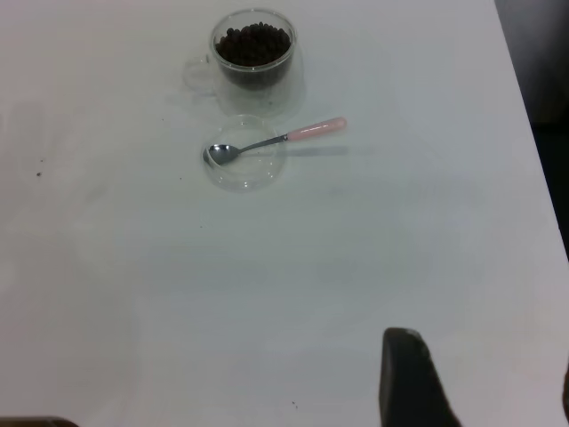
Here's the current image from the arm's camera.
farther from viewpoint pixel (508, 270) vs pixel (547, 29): pixel (547, 29)
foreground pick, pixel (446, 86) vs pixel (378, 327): pixel (378, 327)
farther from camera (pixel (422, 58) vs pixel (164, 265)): pixel (422, 58)
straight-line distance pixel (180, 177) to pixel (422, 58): 31 cm
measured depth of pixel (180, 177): 56 cm
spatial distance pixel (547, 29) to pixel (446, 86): 51 cm
